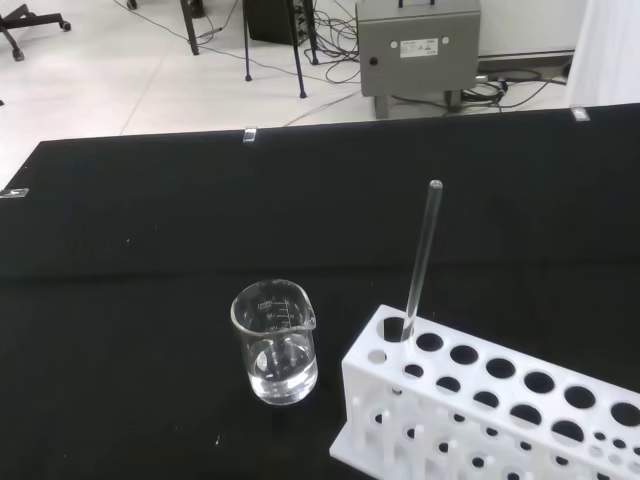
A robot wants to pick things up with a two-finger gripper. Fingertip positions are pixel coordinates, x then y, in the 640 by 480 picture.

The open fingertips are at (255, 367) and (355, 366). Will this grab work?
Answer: No

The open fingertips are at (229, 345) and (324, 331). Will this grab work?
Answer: Yes

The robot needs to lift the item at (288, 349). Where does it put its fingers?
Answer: [[224, 341], [324, 319]]

